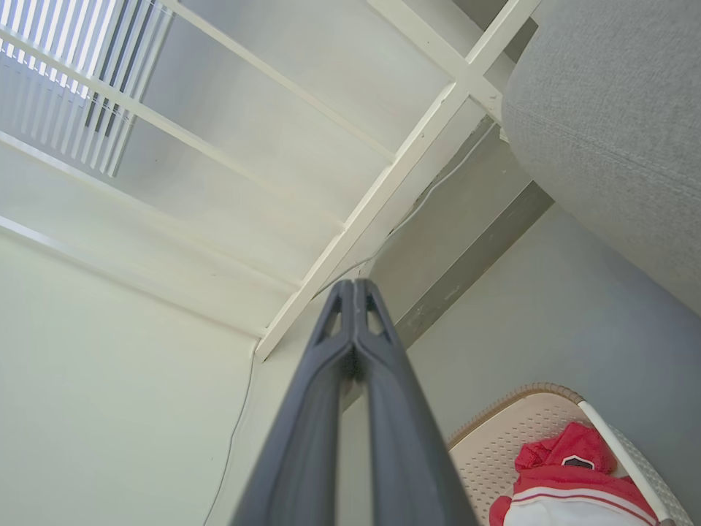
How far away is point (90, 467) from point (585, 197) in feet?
3.436

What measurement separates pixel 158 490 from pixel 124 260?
563 mm

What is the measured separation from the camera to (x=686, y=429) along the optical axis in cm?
36.7

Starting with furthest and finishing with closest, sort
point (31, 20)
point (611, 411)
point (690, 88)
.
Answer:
point (31, 20) → point (611, 411) → point (690, 88)

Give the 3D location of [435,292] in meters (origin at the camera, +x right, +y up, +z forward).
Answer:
(0.178, -0.063, 0.751)

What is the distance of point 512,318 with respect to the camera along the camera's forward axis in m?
0.627

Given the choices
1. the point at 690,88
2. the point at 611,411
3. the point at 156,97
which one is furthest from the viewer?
the point at 156,97

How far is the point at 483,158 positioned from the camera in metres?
0.794

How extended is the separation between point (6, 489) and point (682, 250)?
112.8 centimetres

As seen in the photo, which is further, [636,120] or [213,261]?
[213,261]

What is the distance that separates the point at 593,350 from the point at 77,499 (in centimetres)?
105.2

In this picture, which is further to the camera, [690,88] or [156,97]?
[156,97]

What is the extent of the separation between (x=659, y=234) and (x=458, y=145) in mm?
753

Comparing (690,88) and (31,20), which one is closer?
(690,88)

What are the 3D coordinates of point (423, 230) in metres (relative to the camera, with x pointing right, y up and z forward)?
(0.178, 0.079, 0.879)

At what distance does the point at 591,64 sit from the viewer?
0.261 metres

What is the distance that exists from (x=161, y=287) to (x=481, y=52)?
2.811ft

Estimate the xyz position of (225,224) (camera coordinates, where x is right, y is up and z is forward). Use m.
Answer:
(-0.358, 0.109, 1.014)

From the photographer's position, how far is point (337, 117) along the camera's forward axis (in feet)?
2.241

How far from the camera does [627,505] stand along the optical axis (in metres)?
0.329

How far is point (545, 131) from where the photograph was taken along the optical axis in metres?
0.312

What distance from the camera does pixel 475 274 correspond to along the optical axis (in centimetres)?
73.2

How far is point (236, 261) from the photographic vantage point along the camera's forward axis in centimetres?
82.3
